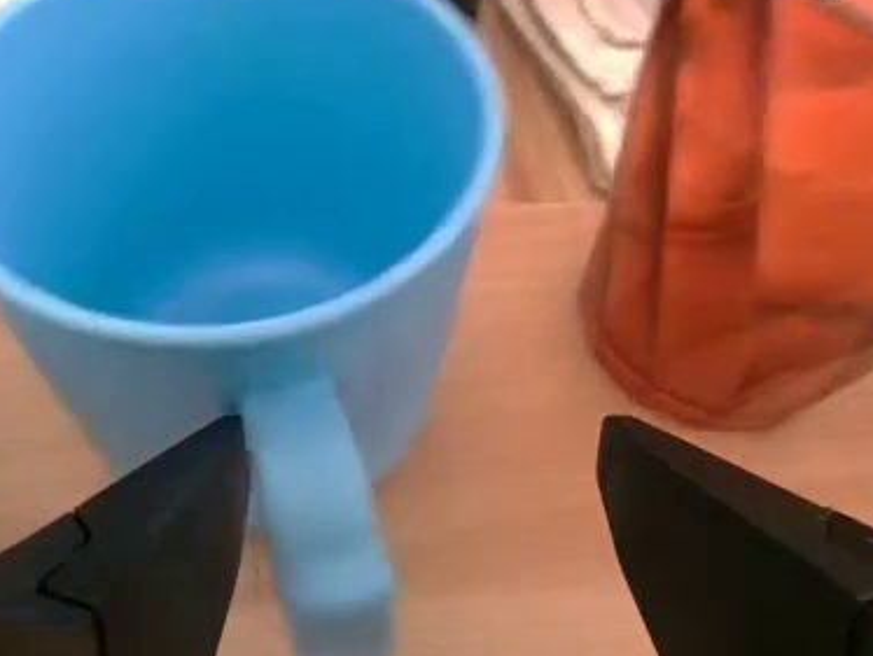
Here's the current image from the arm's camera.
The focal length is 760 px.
What's the along-axis gap between the gripper tips and the amber cup at (855, 173) (millimetres)?
16 mm.
What's the along-axis gap between the gripper tips and the bright blue mug?
a) 73 mm b) 309 mm c) 639 mm d) 150 mm
a)
Please report the up or down distance, in the wrist camera image, between the gripper's pointing line and the amber cup at (855, 173).
a) 36 mm down b) 36 mm up
b)
Looking at this wrist-camera photo, should the end effector go up or down to be pointed right at the bright blue mug?
a) up b) down
a)
Align with the amber cup at (855, 173): left or right?
a) left b) right
b)
